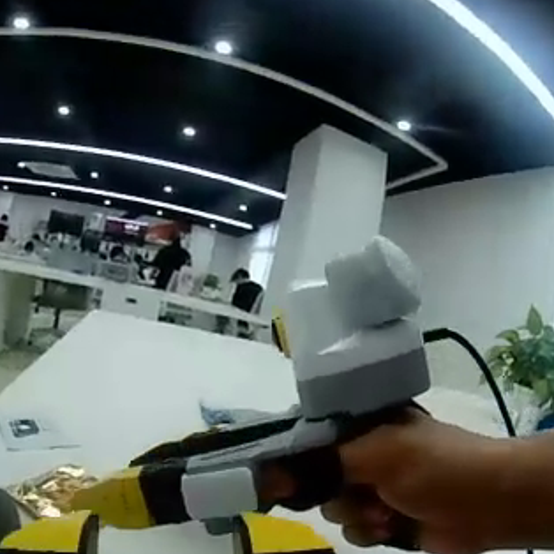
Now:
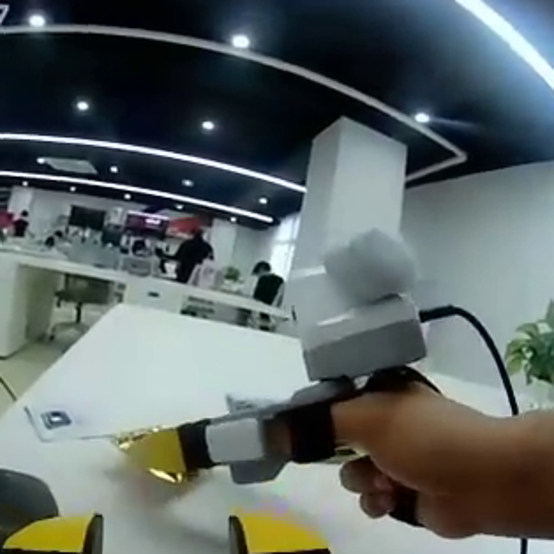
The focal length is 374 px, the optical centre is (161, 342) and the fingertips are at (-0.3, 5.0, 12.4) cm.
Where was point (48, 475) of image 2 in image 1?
[12, 486]
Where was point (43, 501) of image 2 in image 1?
[5, 514]
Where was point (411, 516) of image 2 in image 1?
[409, 543]
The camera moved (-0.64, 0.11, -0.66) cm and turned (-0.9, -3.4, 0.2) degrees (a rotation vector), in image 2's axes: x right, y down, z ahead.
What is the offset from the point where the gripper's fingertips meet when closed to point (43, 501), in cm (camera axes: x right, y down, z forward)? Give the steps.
Same point in image 1: (5, 514)
Lens distortion: too large to triangulate
Depth by eye ≈ 16.6 cm
Right of the camera ≈ -5.8 cm
Down from the camera ≈ 7.8 cm
Offset = (right, down, depth) - fingertips = (-5.8, 7.8, 16.6) - (-0.3, 5.0, 12.4) = (-5.5, 2.8, 4.2) cm
Between the fingers? no
